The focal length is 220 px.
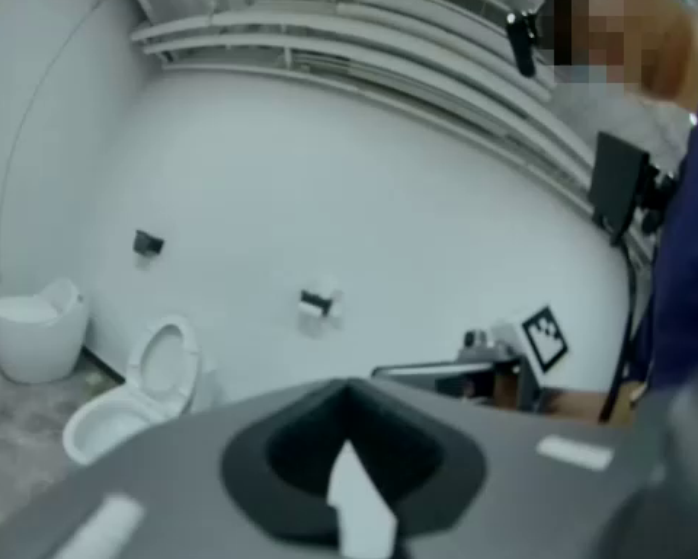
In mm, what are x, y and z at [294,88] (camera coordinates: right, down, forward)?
(-391, -1396, 1262)

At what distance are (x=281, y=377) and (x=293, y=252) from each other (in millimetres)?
708

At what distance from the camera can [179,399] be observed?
0.73 m

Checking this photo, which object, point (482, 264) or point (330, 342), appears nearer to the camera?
point (330, 342)

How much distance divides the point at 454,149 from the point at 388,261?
3.255 feet

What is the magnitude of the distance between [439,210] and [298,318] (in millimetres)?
1078

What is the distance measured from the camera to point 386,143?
1298 millimetres

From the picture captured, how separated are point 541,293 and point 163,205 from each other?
2736 millimetres

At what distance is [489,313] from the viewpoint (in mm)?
1304

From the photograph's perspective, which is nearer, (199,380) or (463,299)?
(199,380)

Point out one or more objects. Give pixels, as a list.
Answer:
- toilet (135, 399)

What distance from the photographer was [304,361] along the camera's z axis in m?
1.17

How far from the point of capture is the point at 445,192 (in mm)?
1319

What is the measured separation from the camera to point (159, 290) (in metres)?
1.10

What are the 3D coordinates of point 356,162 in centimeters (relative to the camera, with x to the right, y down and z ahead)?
(5.3, -73.0, 126.7)

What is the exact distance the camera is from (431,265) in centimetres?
127.4

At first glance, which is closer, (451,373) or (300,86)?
(451,373)

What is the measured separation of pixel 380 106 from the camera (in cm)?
131.6
